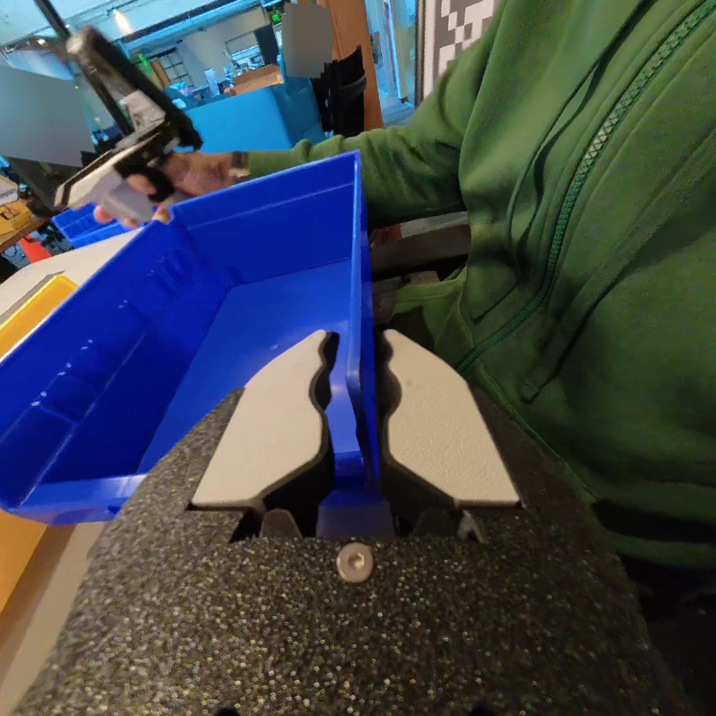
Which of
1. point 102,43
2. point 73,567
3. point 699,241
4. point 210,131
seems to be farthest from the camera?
point 210,131

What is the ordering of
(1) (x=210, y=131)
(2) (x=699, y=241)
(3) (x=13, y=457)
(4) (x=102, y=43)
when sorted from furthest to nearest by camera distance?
(1) (x=210, y=131)
(4) (x=102, y=43)
(3) (x=13, y=457)
(2) (x=699, y=241)

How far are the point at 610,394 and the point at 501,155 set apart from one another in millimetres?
180

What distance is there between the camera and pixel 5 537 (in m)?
0.187

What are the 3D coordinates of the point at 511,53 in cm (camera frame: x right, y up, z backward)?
(10.1, 20.1, -19.8)

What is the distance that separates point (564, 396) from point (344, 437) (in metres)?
0.131

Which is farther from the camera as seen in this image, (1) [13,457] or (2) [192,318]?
(2) [192,318]

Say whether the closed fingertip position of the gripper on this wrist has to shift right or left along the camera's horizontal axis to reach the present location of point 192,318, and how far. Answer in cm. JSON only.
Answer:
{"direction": "left", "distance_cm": 17.1}

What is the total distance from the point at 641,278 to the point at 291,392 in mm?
148

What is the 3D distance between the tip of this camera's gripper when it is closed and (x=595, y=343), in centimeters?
11.5

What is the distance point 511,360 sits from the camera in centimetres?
19.5

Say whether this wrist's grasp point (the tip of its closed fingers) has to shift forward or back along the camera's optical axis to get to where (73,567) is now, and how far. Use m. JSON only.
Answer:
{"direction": "forward", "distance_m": 0.044}

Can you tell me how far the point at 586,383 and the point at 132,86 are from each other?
50.8cm

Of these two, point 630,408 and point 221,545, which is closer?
point 221,545

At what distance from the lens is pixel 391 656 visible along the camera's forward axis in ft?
0.132

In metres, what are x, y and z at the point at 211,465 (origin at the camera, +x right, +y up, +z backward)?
(-0.034, -0.025, -0.069)

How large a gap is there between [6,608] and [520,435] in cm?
30.3

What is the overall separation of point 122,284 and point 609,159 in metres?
0.324

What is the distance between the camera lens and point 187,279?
1.041 feet

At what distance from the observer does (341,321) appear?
0.921ft

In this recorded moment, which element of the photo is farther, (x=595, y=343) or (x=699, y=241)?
(x=595, y=343)

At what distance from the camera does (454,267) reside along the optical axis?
490 millimetres

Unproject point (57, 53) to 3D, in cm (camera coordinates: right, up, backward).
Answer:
(-428.9, 435.3, -428.9)

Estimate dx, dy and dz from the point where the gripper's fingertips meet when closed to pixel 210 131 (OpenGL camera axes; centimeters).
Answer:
(-40.9, 62.0, -69.1)

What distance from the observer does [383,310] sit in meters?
0.389

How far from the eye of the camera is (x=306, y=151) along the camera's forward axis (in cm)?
39.9

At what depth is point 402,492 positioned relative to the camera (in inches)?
2.82
